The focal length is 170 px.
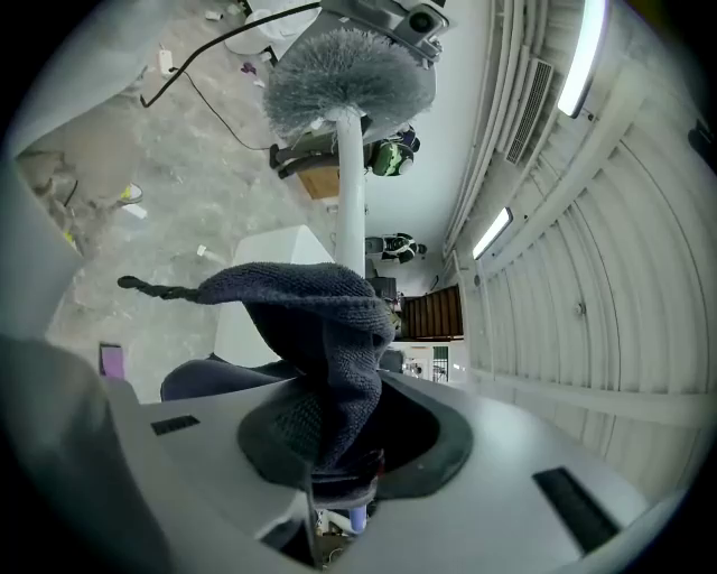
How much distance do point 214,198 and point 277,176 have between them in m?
0.789

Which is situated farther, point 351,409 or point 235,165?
point 235,165

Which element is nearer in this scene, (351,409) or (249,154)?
(351,409)

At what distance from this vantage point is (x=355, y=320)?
7.6 centimetres

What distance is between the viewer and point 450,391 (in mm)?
67

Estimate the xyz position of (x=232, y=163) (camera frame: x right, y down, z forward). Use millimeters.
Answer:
(-981, -956, 941)

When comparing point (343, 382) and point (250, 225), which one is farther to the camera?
point (250, 225)

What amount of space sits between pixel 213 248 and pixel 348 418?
4.370 feet

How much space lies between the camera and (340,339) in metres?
0.077

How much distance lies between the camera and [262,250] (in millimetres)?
1039

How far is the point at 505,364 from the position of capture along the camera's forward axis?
1925 millimetres

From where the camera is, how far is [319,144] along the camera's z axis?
4.004 ft

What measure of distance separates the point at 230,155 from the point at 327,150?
81.7 cm

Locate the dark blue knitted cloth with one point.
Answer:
(319, 338)

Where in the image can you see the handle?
(348, 191)

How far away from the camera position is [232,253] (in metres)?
1.067

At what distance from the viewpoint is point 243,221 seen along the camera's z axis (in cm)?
113.7

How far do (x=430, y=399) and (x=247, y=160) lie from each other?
1.789 m

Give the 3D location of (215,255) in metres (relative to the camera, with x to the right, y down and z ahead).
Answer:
(-0.980, -0.220, 0.935)
